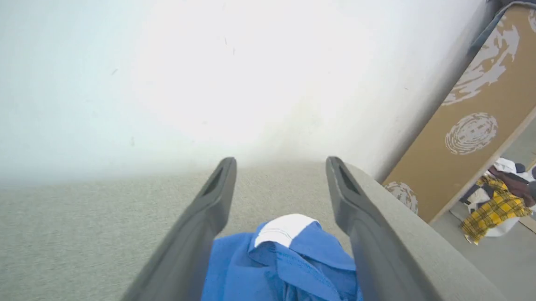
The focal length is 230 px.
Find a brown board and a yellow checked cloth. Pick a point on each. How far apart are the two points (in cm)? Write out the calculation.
Brown board: pixel (482, 109), depth ≈ 82.6 cm
Yellow checked cloth: pixel (496, 206), depth ≈ 114.1 cm
Offset in the image plane ≈ 58.8 cm
Depth offset = 114.1 − 82.6 = 31.5 cm
Straight-line distance = √(offset in the image plane² + depth offset²) = √(58.8² + 31.5²) = 66.7 cm
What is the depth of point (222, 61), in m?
0.416
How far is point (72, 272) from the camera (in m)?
0.205
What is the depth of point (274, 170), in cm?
49.0
